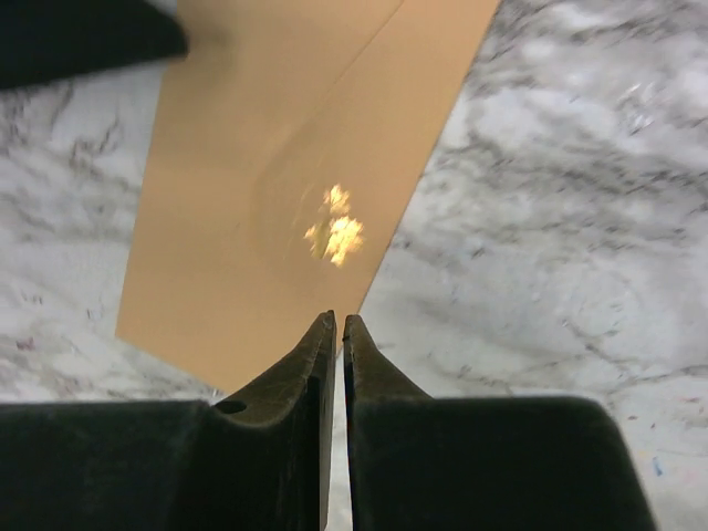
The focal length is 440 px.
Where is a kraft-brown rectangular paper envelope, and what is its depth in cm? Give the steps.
Position in the image: (303, 110)
Endpoints: (159, 105), (402, 214)
Span in the image = sqrt((402 - 159)**2 + (214 - 105)**2) = 266 px
Actual span ~ 11.0 cm
Depth = focal length * actual span / span in the image = 440 * 11.0 / 266 = 18.2 cm
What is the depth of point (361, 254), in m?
0.182
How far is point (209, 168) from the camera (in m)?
0.183
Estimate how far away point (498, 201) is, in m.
0.164
